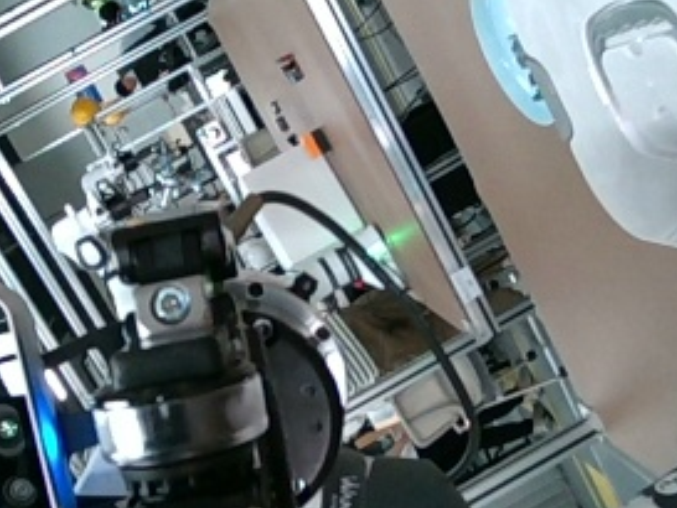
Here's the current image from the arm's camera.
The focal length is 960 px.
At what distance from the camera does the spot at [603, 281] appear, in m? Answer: ~1.276 meters
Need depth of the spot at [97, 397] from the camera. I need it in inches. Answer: ~7.9 inches
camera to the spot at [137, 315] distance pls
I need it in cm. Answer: ~21.6 centimeters
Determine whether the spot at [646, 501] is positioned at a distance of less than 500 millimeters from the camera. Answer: No
